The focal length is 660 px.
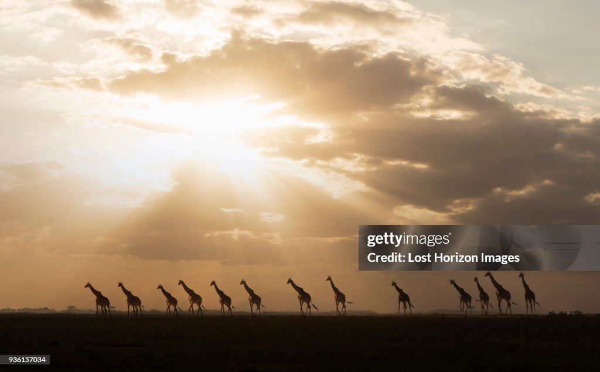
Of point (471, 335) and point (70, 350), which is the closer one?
point (70, 350)

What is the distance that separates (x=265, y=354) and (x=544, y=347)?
18.5 meters

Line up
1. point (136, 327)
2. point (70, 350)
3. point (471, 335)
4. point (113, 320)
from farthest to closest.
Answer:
1. point (113, 320)
2. point (136, 327)
3. point (471, 335)
4. point (70, 350)

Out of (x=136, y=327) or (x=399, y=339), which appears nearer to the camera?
(x=399, y=339)

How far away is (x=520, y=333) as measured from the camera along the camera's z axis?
5259cm

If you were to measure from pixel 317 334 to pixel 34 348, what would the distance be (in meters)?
20.6

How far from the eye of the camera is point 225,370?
34500mm

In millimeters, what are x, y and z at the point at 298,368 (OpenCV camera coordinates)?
(-78, 9673, 35031)

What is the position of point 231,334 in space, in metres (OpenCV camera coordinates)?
(-5.40, 11.73, 52.38)

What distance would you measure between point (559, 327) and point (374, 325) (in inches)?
631

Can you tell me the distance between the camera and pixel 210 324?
65.0 m

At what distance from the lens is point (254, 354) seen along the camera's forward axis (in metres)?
39.9

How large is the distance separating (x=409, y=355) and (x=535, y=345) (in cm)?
1026

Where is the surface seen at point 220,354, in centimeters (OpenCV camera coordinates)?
(-483, 1015, 3997)

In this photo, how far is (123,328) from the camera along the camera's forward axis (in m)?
57.5

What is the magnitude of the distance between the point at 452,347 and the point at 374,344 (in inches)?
204

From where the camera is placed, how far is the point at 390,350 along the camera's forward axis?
41781 mm

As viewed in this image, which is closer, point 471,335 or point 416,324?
point 471,335

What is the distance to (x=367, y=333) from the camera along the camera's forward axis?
2072 inches

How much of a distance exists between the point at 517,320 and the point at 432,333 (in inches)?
734

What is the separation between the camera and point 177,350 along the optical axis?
42.1m

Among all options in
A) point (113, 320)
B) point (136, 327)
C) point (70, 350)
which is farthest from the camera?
point (113, 320)

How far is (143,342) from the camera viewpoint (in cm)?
4656
